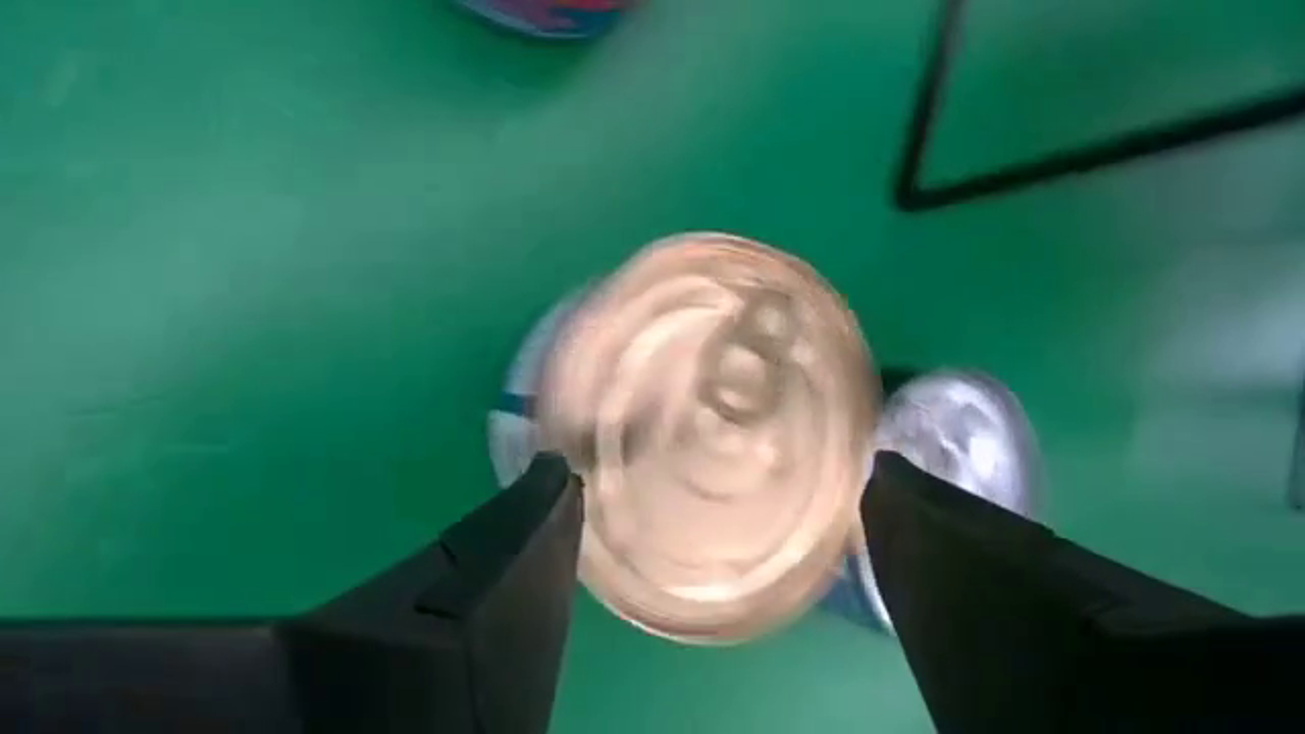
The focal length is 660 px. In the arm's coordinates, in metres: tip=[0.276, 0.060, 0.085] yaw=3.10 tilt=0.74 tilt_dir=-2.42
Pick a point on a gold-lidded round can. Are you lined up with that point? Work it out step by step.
Gold-lidded round can: at (714, 459)
Going straight down, the gripper lands at: (651, 485)
Offset right in the image ≈ 0.015 m
Offset up in the image ≈ 0.006 m
Image right, in the arm's axes = (cos(yaw), sin(yaw)) = (cos(3.10), sin(3.10)) = (-0.999, 0.042)
Image up, in the arm's axes = (-sin(yaw), cos(yaw)) = (-0.042, -0.999)
Move = offset right × image right + offset up × image up = 0.015 × (-0.999, 0.042) + 0.006 × (-0.042, -0.999) = (-0.015, -0.005) m
Target = tip + move = (0.276, 0.060) + (-0.015, -0.005) = (0.261, 0.055) m
Length of the move = √((-0.015)² + (-0.005)²) = 0.016 m
Lined up (within 0.02 m)? 0.016 < 0.02, so yes
